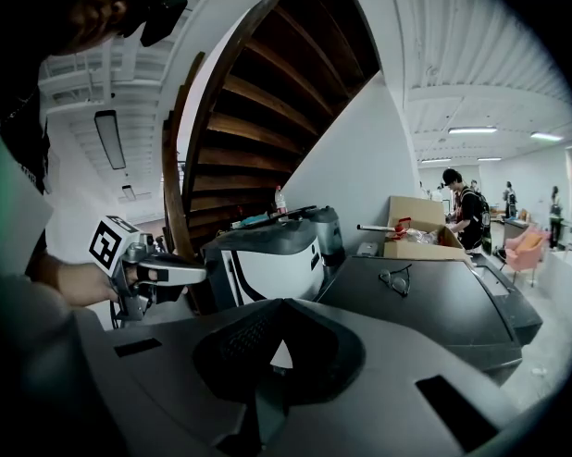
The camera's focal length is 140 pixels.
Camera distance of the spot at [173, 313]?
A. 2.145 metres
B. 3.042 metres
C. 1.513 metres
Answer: C
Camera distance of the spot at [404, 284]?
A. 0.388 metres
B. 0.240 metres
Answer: A
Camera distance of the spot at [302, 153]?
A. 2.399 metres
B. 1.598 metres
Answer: B
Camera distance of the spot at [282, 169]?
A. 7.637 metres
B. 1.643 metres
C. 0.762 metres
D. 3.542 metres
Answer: B
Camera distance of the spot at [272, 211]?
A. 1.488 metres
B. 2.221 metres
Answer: B
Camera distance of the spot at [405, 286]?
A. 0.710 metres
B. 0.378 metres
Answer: B
